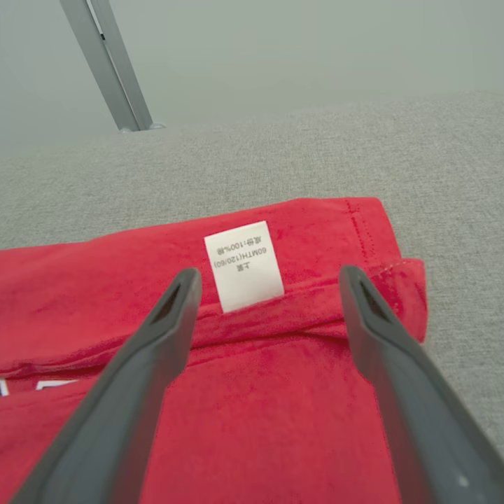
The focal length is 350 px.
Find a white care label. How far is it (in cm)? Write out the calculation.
Location: (239, 247)
Endpoints: (213, 275), (276, 258)
Span in pixels = √((276 - 213)² + (275 - 258)²) = 65 px
Actual span ≈ 2.7 cm
Depth = focal length × actual span / span in pixels = 350 × 2.7 / 65 = 14.5 cm
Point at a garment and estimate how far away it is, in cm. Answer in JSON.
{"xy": [19, 317], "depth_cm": 17.5}
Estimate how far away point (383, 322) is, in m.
0.08
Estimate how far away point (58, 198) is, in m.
0.27
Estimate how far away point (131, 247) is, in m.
0.18
